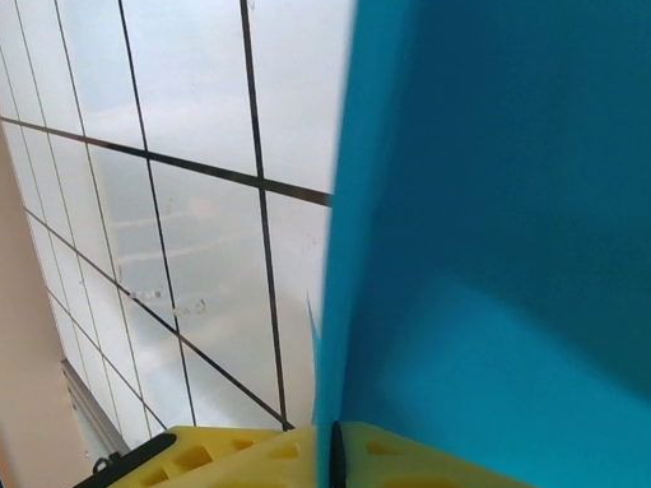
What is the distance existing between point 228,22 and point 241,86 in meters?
0.020

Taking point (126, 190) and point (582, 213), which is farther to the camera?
point (126, 190)

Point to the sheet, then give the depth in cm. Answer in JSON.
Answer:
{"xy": [538, 207], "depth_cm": 9.5}

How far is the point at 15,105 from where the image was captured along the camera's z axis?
460mm

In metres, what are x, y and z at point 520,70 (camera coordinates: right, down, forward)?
(0.035, -0.031, 0.091)

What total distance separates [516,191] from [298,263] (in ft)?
0.279

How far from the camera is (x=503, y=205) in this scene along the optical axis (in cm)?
10.0

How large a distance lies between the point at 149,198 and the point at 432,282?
18.4cm

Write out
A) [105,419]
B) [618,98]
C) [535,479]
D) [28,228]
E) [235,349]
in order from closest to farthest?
[618,98] < [535,479] < [235,349] < [105,419] < [28,228]

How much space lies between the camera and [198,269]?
0.234m

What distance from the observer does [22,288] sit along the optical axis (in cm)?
62.0

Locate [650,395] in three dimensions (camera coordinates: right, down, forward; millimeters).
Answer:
(57, 27, 88)

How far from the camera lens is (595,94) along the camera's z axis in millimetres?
83

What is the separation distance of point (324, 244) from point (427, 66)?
0.212 ft

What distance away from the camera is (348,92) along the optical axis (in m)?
0.127

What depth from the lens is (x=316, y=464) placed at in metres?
0.071

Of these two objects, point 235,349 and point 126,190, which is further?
point 126,190

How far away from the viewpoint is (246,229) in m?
0.189
